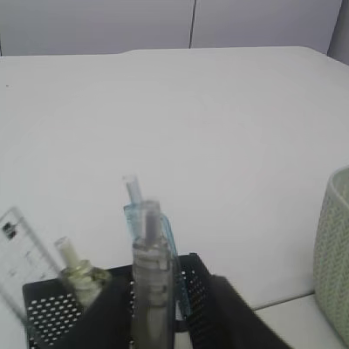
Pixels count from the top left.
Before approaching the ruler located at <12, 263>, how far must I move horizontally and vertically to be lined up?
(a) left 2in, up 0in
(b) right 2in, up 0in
(a)
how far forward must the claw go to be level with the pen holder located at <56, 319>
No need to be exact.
1in
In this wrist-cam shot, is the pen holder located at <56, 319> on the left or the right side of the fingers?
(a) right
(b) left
(b)
